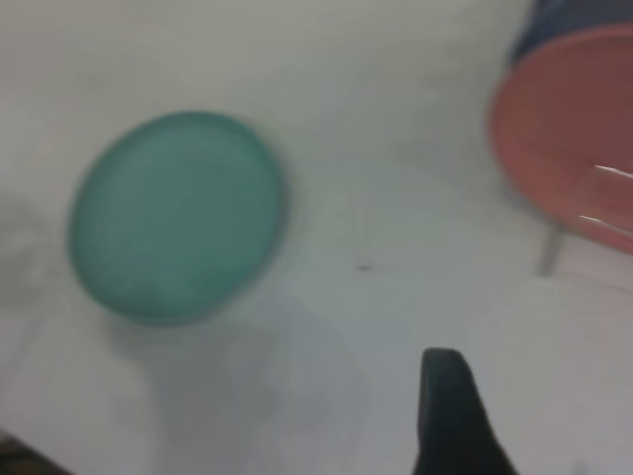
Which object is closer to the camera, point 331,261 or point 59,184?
point 331,261

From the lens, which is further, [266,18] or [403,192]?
[266,18]

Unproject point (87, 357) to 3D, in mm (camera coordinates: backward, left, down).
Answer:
(-511, 188, 97)

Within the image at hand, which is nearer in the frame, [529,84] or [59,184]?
[529,84]

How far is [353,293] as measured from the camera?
1.549 ft

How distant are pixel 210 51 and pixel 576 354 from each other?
442 mm

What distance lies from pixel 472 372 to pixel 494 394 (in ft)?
0.066

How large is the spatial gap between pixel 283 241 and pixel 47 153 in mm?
282

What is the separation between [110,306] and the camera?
0.501 metres

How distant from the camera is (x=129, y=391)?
1.603 feet

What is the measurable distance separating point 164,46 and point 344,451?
17.65 inches

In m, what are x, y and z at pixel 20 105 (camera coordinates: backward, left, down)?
(-0.655, 0.314, -0.148)

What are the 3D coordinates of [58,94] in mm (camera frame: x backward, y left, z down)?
(-647, 269, -158)

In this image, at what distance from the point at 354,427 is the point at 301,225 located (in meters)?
0.170

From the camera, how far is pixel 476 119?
0.508 metres

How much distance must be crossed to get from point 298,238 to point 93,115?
10.80 inches

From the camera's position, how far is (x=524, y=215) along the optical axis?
1.518 ft

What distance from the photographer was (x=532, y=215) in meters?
0.461

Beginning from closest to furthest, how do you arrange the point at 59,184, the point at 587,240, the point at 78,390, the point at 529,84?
the point at 529,84, the point at 587,240, the point at 78,390, the point at 59,184

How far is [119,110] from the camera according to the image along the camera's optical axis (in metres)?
0.616

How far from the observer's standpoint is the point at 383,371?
0.441 metres

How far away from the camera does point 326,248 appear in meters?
0.494

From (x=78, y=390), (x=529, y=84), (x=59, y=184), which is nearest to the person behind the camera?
(x=529, y=84)
